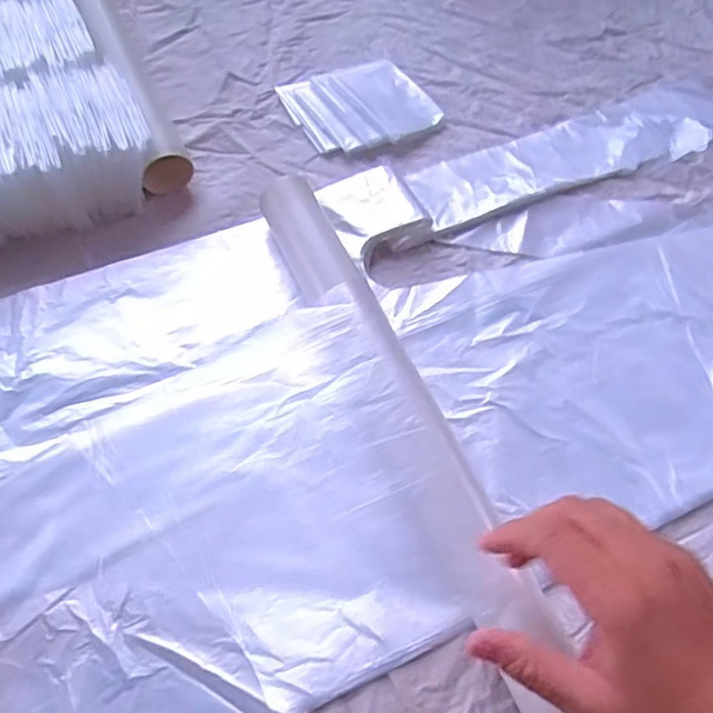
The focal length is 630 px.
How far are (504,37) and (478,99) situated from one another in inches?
3.64

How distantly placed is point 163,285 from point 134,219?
0.222 ft

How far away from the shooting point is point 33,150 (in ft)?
1.351

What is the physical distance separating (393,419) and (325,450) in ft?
0.138

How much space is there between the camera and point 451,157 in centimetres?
51.6

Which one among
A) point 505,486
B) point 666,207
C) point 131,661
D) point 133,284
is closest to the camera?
point 131,661

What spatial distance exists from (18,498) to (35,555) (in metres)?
0.033

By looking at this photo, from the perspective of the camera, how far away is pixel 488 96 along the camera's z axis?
1.822ft

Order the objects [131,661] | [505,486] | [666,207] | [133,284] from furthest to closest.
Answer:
[666,207] → [133,284] → [505,486] → [131,661]

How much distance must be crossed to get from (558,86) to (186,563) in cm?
50.2

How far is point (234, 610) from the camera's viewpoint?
0.317 metres

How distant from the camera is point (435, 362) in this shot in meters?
0.423

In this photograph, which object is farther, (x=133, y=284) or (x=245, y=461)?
(x=133, y=284)

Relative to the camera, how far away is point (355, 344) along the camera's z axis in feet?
1.253

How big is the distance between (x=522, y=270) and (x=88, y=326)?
0.993 ft

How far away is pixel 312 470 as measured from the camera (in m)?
0.355

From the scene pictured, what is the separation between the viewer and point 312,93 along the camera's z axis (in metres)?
0.530

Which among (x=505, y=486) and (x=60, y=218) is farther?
(x=60, y=218)

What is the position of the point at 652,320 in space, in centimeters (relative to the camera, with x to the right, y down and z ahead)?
(20.8, -2.5, 44.6)

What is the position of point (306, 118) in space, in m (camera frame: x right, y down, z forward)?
(-0.041, -0.196, 0.523)

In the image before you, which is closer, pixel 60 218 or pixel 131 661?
pixel 131 661

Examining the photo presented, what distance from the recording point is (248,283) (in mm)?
449

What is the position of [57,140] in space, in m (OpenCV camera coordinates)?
(-0.197, -0.142, 0.417)
